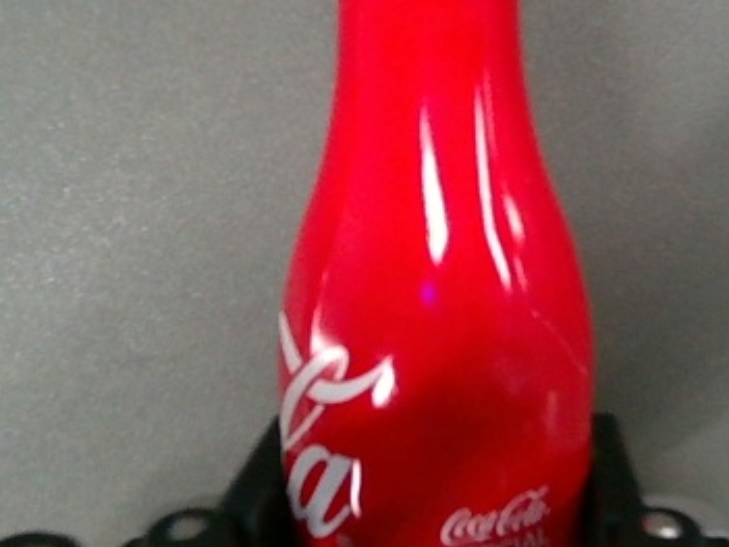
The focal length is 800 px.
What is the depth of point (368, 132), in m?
0.11
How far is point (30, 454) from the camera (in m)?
0.16
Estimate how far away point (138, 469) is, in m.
0.16
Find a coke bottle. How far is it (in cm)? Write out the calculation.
Position in the image: (437, 323)
Opposite edges: (295, 249), (572, 249)
Apparent span = 572 − 295 = 277 px
True span ≈ 4.1 cm
Distance from the camera = focal length × true span / apparent span = 800 × 4.1 / 277 = 11.8 cm
